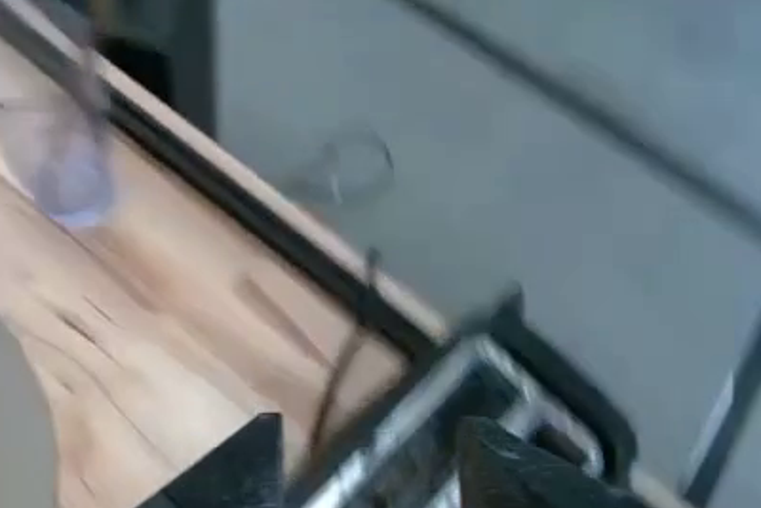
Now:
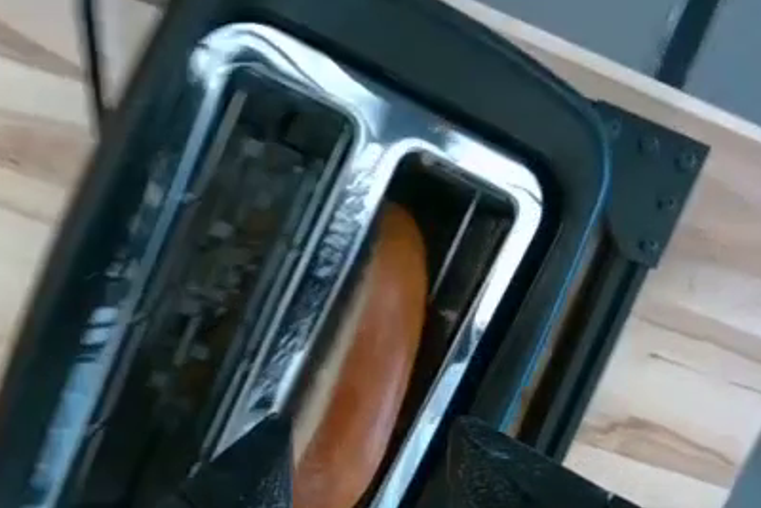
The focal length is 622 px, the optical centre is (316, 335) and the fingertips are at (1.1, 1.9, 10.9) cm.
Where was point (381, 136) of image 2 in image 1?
[532, 412]
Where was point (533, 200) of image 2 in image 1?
[598, 454]
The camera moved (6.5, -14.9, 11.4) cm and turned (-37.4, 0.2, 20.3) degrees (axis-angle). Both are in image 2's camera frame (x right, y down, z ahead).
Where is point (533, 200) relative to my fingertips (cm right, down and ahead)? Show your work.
Match in image 1: (598, 454)
Lens distortion: small
Without the rotation = (598, 454) rotated by (37.4, -0.2, -20.3) degrees = (586, -98)
Disparity in y = -98 − 200 = -298 px
Pixels from centre = -98 − 335 = -433 px
Depth = (focal length × move down − pixels from centre × move ahead) ÷ disparity = (622 × (-14.9) − (-433) × 11.4) ÷ (-298) = (-9267.8 − (-4936.2)) ÷ (-298) = -4331.6 ÷ (-298) = 14.5 cm
Right of the camera = (x − centre x) × depth ÷ focal length = (533 − 316) × 14.5 ÷ 622 = 5.1 cm
Down from the camera = (y − centre y) × depth ÷ focal length = (200 − 335) × 14.5 ÷ 622 = -3.1 cm
Offset = (right, down, depth) − fingertips = (5.1, -3.1, 14.5) − (1.1, 1.9, 10.9) = (4.0, -5.0, 3.6) cm
Would the fingertips close on that exact spot? no
